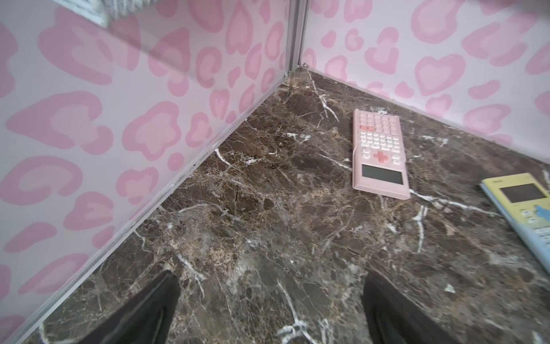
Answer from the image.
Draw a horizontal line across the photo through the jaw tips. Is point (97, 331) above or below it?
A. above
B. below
B.
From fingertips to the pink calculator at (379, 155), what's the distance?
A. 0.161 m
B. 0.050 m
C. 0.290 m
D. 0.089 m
C.
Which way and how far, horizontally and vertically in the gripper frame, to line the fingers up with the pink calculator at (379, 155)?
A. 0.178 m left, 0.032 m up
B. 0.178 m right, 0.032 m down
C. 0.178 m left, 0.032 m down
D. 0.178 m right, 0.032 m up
B.
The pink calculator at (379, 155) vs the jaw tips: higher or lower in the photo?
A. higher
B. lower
A.
